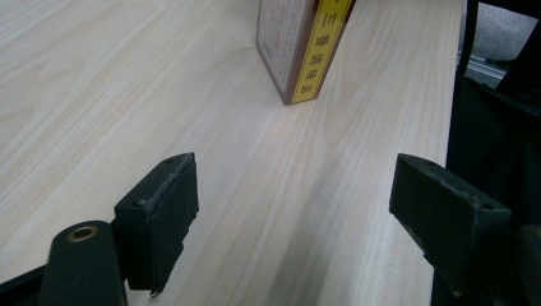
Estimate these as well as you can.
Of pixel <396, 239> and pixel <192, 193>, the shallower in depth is pixel <192, 193>.
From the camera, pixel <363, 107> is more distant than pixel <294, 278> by 53 millimeters.
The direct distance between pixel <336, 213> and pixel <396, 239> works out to 33 millimeters.
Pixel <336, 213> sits 148 millimeters from the camera.
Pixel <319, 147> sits 167 millimeters from the camera.
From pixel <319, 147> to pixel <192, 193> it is 96 millimeters.
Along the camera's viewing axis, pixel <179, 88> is 179 millimeters out.
